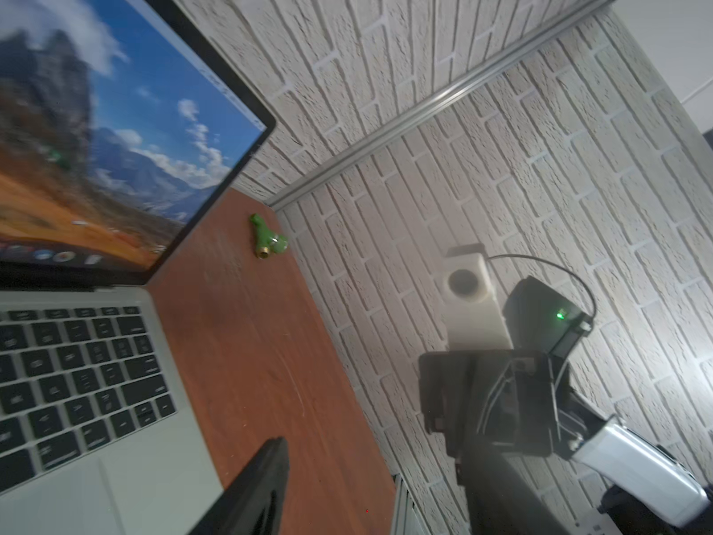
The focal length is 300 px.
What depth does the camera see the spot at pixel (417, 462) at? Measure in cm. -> 70.2
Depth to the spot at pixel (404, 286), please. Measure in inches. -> 29.2
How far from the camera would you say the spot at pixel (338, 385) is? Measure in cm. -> 64.5
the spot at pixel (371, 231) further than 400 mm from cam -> Yes.
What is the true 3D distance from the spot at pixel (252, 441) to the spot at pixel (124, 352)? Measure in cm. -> 16.8
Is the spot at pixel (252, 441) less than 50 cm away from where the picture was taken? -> Yes.
